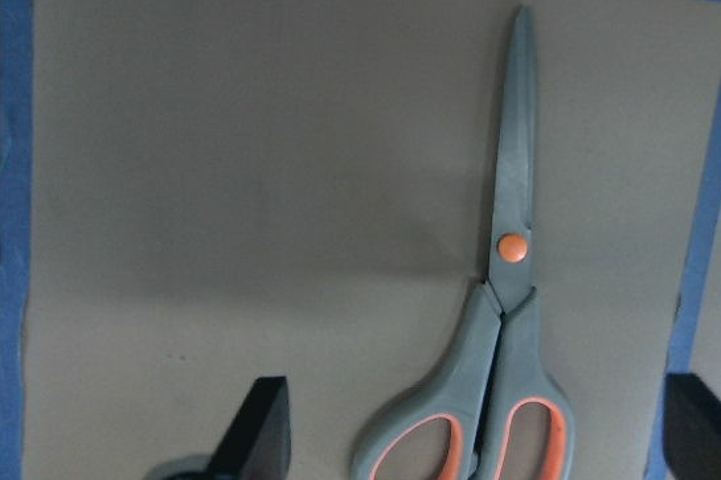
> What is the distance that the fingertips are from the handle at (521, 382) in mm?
71
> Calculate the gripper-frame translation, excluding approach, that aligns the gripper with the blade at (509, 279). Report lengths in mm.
right by 18, up by 12
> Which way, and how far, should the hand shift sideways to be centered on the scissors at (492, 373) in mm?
right by 13
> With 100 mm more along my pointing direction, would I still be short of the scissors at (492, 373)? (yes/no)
no
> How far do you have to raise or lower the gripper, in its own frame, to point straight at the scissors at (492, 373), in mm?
down by 25
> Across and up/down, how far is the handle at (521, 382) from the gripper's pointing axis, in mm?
right by 23, down by 27
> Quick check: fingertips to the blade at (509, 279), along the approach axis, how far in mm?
60
